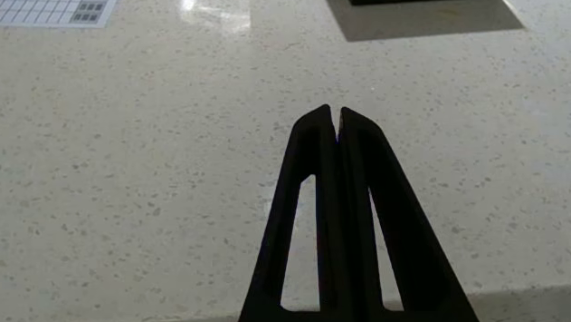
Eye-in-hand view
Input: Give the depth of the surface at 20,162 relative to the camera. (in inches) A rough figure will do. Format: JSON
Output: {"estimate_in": 13}
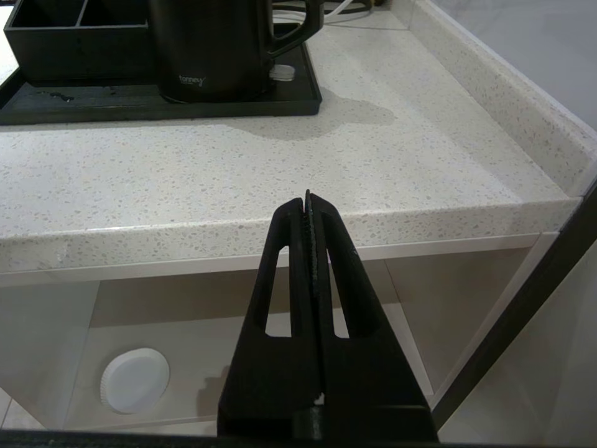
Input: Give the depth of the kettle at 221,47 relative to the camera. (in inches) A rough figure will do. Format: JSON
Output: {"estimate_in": 15}
